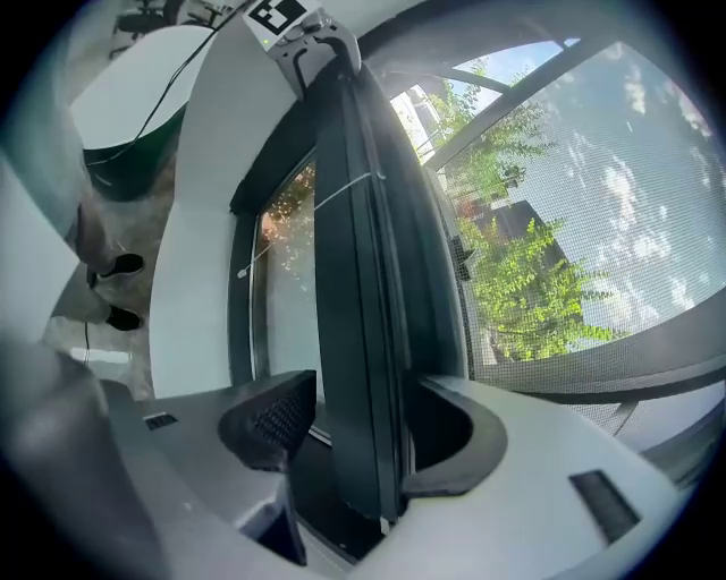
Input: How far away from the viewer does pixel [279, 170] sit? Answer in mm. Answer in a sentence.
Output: Looking through the camera, pixel [279, 170] is about 465 mm away.
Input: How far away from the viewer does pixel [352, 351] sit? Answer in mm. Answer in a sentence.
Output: Looking through the camera, pixel [352, 351] is about 118 mm away.
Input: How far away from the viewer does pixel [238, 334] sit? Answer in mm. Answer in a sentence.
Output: Looking through the camera, pixel [238, 334] is about 512 mm away.
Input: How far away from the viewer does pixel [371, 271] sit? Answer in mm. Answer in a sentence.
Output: Looking through the camera, pixel [371, 271] is about 109 mm away.
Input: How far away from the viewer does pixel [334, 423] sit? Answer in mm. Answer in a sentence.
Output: Looking through the camera, pixel [334, 423] is about 127 mm away.
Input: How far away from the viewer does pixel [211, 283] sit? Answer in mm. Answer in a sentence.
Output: Looking through the camera, pixel [211, 283] is about 509 mm away.
